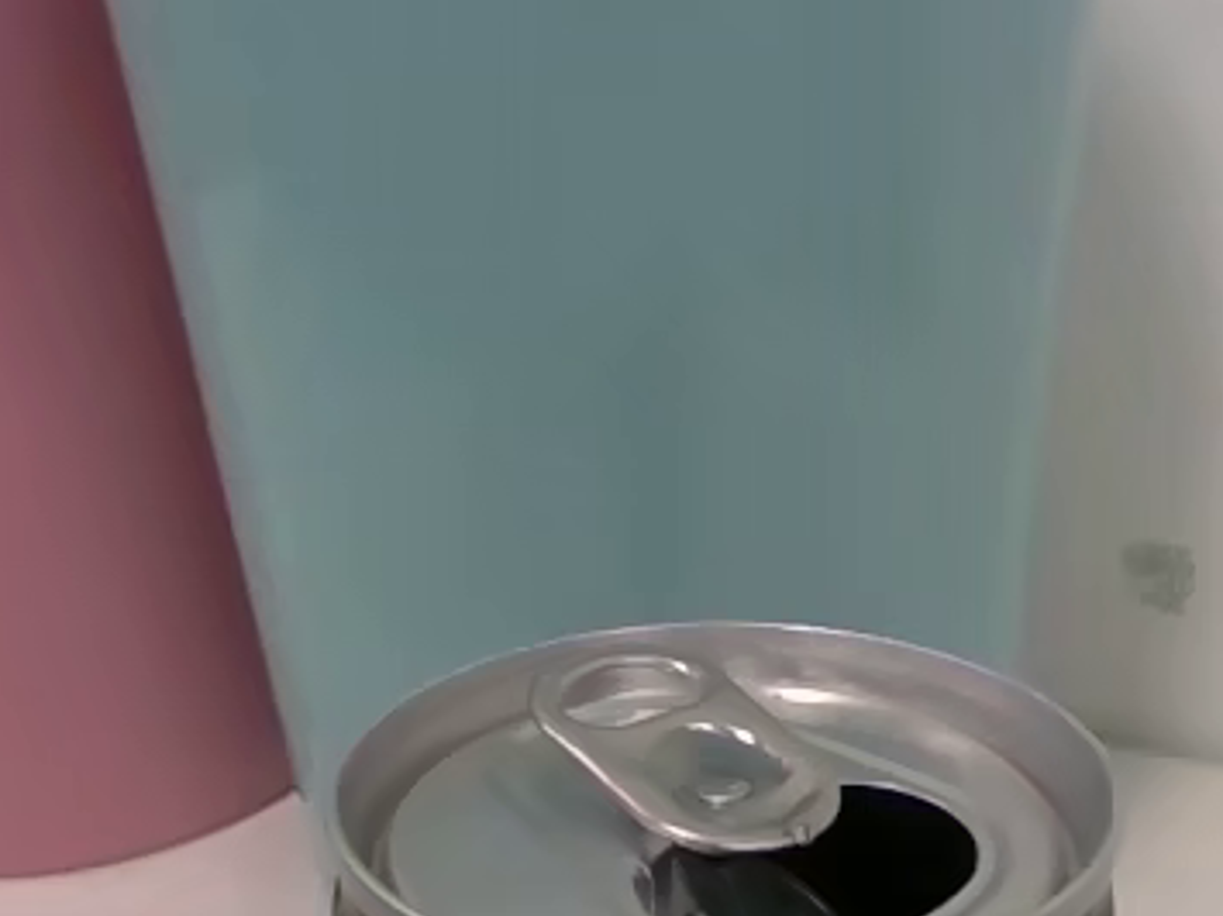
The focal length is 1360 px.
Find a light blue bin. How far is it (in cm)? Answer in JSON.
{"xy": [518, 153], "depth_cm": 16.4}
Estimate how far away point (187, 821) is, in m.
0.328
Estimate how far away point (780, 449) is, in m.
0.190
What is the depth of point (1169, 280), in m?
0.299
